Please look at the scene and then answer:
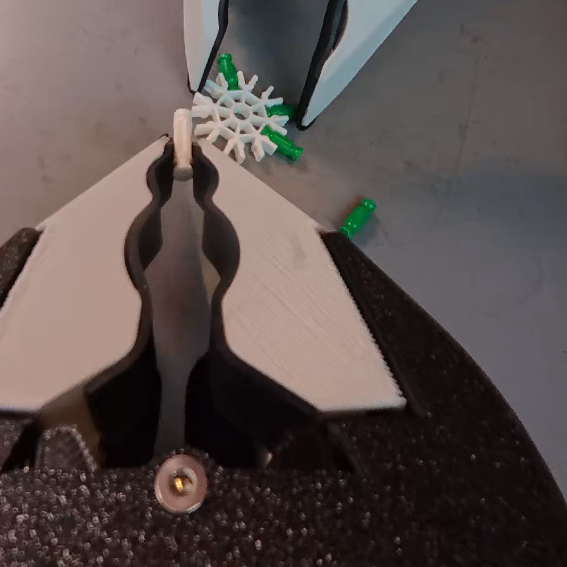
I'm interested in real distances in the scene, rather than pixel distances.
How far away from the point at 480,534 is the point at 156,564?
3.7cm

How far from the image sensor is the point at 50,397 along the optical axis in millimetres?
64

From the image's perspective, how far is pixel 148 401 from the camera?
0.144 m

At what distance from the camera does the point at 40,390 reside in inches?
2.53

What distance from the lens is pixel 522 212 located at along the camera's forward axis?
0.699ft

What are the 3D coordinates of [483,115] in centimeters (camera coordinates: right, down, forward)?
(8.6, -7.7, 21.7)

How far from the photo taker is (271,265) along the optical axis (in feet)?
0.298

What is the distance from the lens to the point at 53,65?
14.8 cm

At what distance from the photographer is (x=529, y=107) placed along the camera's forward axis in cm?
22.7

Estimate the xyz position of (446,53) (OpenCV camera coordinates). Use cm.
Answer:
(7.4, -10.9, 21.7)

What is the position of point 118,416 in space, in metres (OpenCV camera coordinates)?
(-0.027, 0.020, 0.073)

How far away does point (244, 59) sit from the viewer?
178 mm

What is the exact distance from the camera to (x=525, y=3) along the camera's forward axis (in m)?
0.242

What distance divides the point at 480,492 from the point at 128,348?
4.9 cm
